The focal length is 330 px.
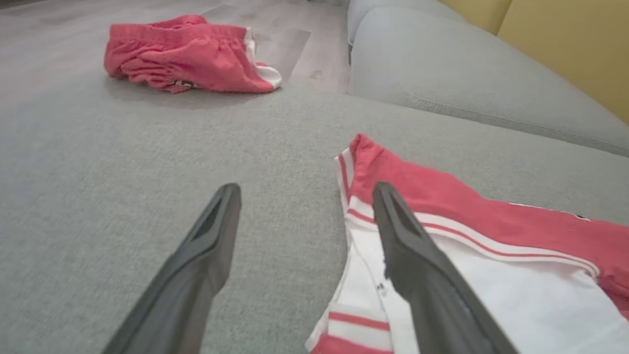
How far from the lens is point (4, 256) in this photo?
17.5cm

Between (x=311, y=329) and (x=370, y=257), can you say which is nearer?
(x=311, y=329)

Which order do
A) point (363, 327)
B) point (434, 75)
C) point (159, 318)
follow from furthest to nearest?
point (434, 75) → point (363, 327) → point (159, 318)

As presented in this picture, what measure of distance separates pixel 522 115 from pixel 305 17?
238.0cm

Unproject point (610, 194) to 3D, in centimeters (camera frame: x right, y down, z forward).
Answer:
(30.0, 1.7, 33.5)

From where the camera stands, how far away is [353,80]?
1135 millimetres

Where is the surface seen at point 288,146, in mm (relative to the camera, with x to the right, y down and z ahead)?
(-23, -27, 298)

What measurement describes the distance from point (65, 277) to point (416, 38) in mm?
949

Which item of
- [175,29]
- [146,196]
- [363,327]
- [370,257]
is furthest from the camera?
[175,29]

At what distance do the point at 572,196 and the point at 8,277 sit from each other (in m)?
0.43

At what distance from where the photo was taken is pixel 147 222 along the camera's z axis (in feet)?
0.68

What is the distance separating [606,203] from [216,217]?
0.38 m

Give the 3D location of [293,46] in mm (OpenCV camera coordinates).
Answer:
(-121, -768, 1924)

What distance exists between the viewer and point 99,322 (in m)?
0.16

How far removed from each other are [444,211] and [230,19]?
2.29 m

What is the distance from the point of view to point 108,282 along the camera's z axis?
17.6 cm

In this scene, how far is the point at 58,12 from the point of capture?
65.04 inches

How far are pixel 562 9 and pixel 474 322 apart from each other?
1423mm

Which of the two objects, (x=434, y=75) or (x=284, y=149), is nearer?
(x=284, y=149)

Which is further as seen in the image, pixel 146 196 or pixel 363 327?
pixel 146 196

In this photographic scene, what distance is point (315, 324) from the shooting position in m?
0.18

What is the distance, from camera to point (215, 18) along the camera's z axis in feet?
6.89

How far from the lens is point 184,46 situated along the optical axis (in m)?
0.33
